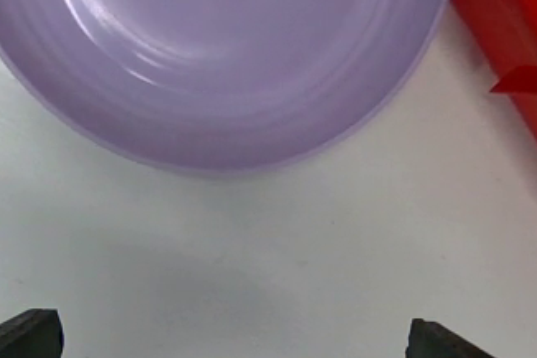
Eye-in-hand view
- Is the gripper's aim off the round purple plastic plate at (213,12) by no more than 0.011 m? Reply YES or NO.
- NO
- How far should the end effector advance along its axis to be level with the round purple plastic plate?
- 0.171 m from the fingertips.
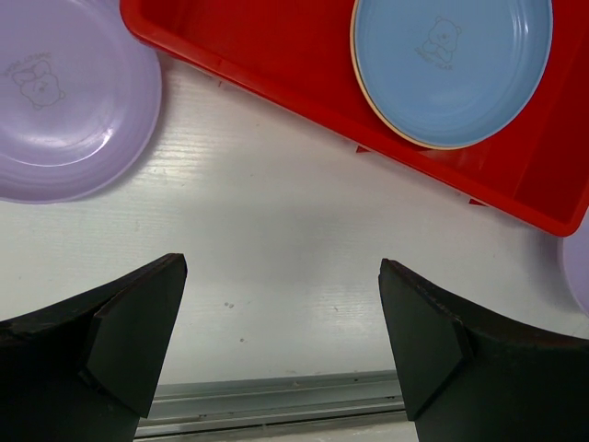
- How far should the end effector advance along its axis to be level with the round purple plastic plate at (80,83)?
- 0.204 m from the fingertips.
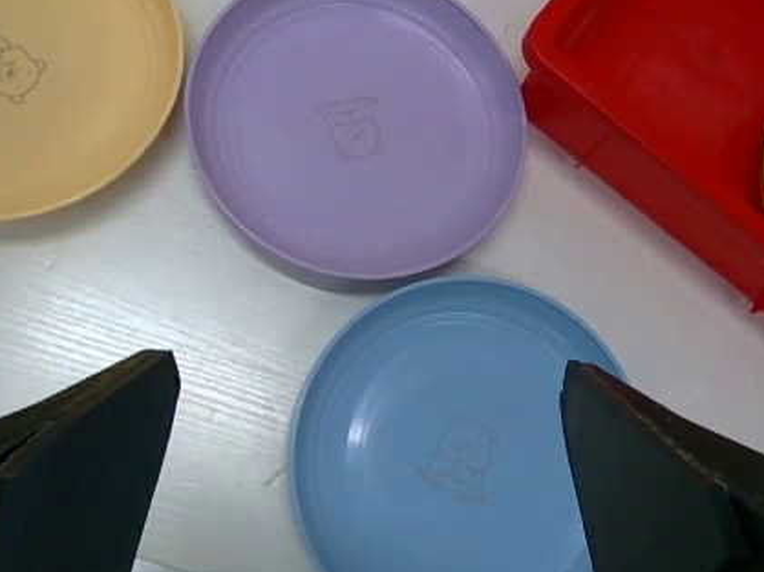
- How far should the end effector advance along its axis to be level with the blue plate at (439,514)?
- 0.074 m from the fingertips.
